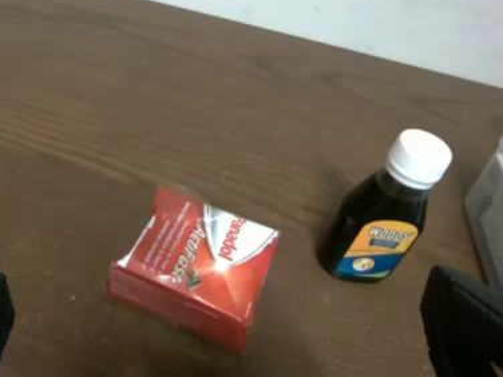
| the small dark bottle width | 4.5 cm. |
